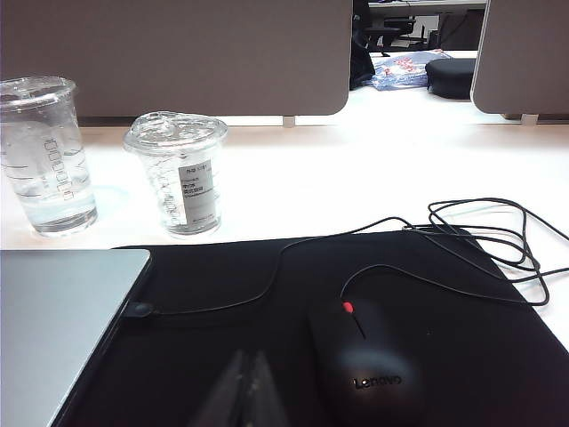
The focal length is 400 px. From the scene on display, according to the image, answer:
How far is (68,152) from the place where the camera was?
0.394 m

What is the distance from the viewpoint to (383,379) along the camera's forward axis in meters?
0.226

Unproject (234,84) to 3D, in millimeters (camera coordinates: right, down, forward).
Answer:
(-93, -214, 678)

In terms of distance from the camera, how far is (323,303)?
293 mm

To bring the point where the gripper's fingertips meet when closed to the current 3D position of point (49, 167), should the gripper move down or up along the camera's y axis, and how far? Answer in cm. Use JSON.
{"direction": "up", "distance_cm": 7.9}

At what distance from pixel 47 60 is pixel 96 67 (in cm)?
8.1

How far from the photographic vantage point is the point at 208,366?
0.268 m

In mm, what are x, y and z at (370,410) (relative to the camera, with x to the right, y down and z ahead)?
(43, 106, 217)

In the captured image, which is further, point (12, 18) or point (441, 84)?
point (441, 84)

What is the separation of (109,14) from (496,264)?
637 mm

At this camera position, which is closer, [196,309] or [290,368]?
[290,368]

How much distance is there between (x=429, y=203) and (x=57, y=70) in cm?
63.1

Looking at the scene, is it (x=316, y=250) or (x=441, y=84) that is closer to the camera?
(x=316, y=250)

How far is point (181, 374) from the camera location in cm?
26.3

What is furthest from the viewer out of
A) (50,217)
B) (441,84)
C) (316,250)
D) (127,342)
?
(441,84)

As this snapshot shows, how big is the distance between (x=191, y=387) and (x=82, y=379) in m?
0.066

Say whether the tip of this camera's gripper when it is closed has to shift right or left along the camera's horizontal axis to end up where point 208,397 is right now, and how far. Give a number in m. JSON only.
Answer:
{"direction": "left", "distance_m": 0.041}

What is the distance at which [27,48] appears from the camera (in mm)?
660

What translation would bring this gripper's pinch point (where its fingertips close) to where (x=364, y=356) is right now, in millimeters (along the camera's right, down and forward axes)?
(53, 47, 142)

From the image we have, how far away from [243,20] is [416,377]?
0.570 metres

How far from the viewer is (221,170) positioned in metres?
0.561

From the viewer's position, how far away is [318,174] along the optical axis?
0.540 metres

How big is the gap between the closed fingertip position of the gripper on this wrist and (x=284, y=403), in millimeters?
167

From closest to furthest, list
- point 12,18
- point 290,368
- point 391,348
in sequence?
point 391,348 → point 290,368 → point 12,18

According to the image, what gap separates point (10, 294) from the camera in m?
0.309

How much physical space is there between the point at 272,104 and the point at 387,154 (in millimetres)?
224

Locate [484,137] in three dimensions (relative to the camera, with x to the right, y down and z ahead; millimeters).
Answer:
(308, -118, 643)
